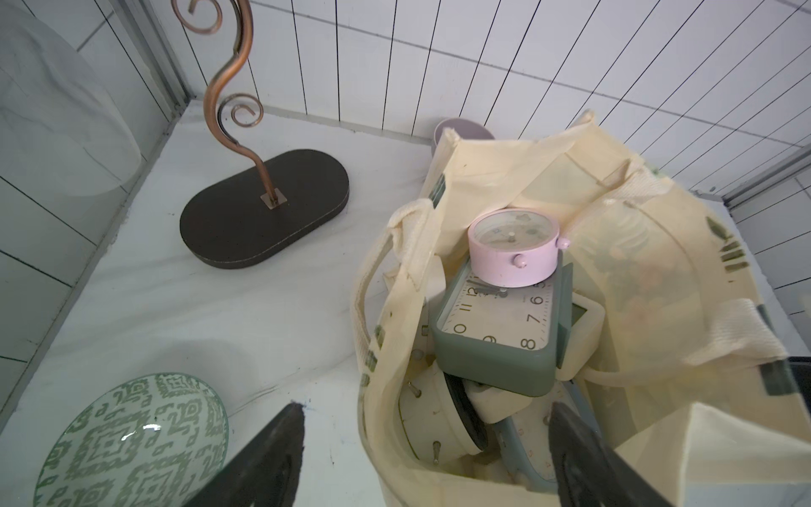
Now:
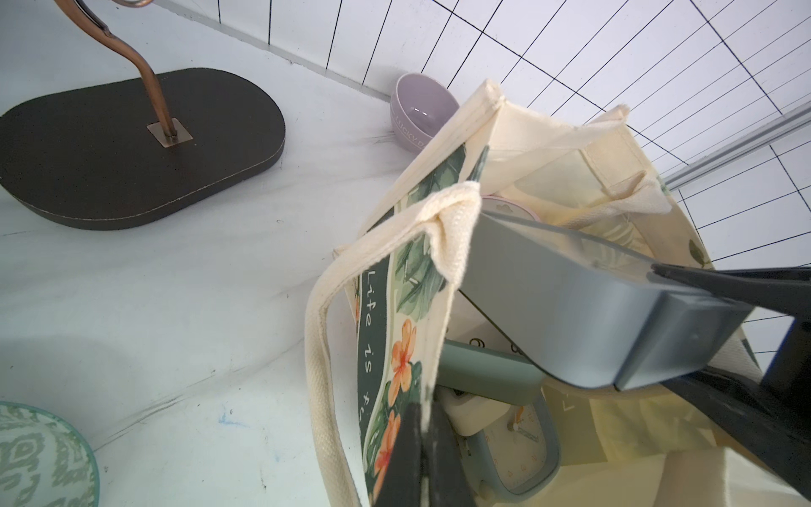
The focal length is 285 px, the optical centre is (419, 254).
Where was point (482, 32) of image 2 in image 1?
[508, 71]
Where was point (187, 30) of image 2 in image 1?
[285, 126]
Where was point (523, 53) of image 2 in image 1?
[554, 78]
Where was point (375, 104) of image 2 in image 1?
[421, 149]
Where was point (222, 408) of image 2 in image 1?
[304, 396]
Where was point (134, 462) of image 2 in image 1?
[249, 428]
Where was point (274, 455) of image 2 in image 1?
[340, 439]
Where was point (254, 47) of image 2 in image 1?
[329, 126]
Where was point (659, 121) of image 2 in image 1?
[738, 108]
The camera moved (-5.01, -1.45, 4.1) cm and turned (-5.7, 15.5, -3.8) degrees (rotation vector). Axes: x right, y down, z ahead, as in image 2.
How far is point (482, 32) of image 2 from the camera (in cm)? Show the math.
In image 1: (508, 71)
Lens distortion: small, but non-square pixels can throw off triangulation
Depth ~ 41.4 cm
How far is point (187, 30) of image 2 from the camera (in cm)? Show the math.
In image 1: (285, 126)
Lens distortion: small, but non-square pixels can throw off triangulation
Depth ~ 33.2 cm
